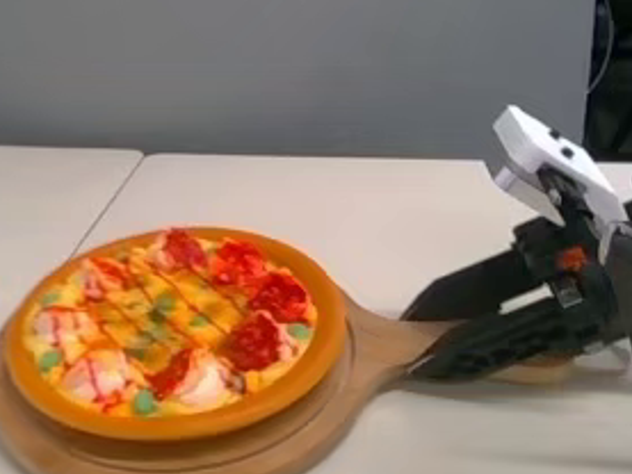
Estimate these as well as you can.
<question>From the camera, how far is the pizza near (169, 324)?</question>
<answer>About 43.9 centimeters from the camera.</answer>
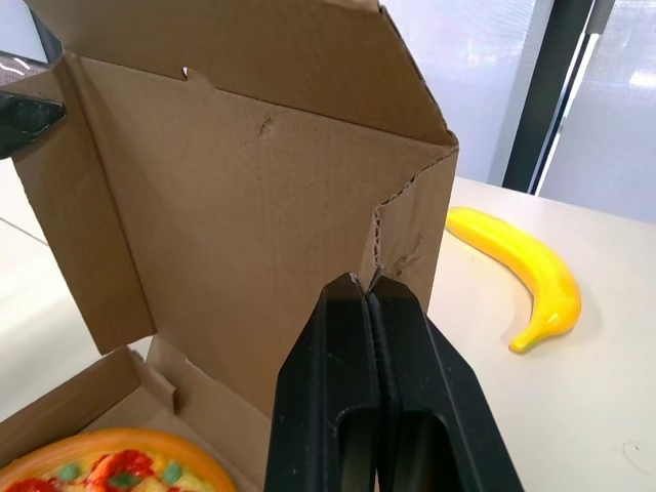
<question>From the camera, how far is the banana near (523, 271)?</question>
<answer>About 36.5 centimeters from the camera.</answer>
